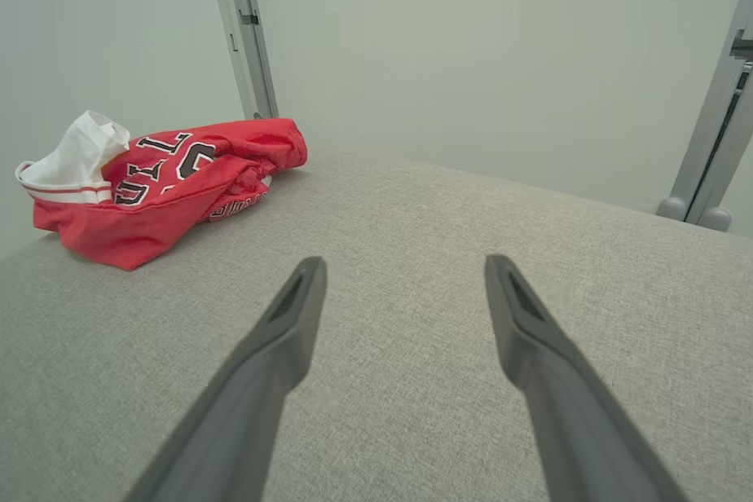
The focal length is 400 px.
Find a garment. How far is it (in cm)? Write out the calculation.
Pixel: (120, 190)
Endpoints: (40, 228), (237, 121)
Span in pixels = √((237 − 40)² + (228 − 121)²) = 224 px
Real span ≈ 22.5 cm
Depth = focal length × real span / span in pixels = 400 × 22.5 / 224 = 40.2 cm
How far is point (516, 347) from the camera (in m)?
0.083
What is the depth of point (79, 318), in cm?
30.6
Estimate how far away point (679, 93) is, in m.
0.609
